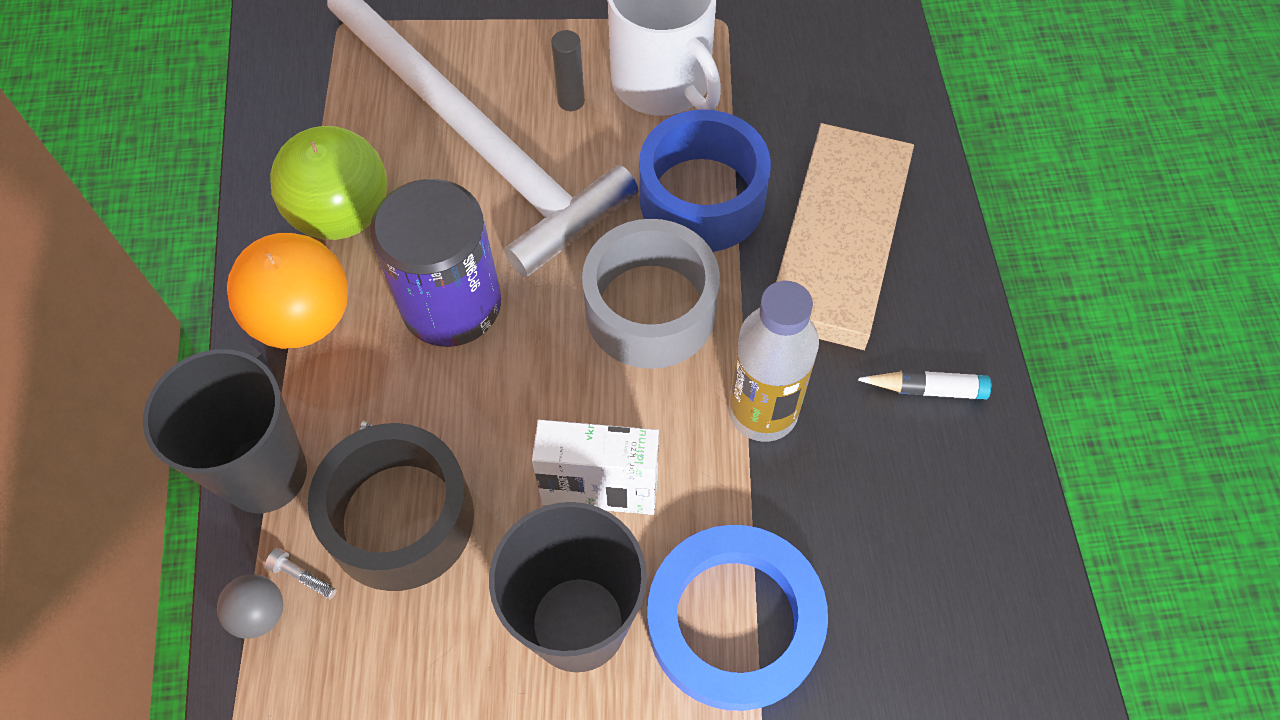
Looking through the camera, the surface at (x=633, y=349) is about 79.7 cm away.
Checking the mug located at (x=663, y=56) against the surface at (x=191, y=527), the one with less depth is the mug located at (x=663, y=56).
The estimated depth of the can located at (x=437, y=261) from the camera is 73.3 cm.
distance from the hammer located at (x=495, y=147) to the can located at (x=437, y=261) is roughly 17.7 cm
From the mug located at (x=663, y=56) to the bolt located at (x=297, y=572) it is 45.2 cm.
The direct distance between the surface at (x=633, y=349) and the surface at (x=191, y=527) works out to 85.4 cm.
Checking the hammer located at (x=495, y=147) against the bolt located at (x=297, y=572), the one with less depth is the bolt.
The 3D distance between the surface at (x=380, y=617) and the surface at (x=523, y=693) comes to 10.6 cm.
